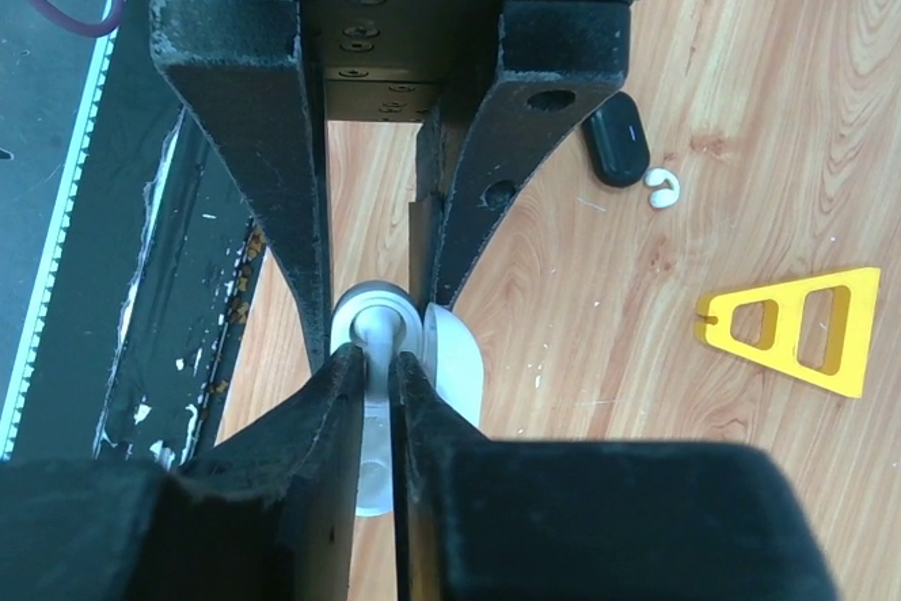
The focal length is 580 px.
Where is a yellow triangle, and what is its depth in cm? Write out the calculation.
Location: (854, 284)
Endpoints: (697, 307), (870, 333)
Size in the image = sqrt((870 - 697)^2 + (333 - 307)^2) = 175 px
Real size ≈ 12.9 cm
Distance = focal length * real size / size in the image = 580 * 12.9 / 175 = 42.8 cm
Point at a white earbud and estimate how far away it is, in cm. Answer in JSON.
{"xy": [657, 177], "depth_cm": 40.7}
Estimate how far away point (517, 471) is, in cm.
3.3
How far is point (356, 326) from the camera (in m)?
0.15
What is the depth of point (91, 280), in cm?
39.5
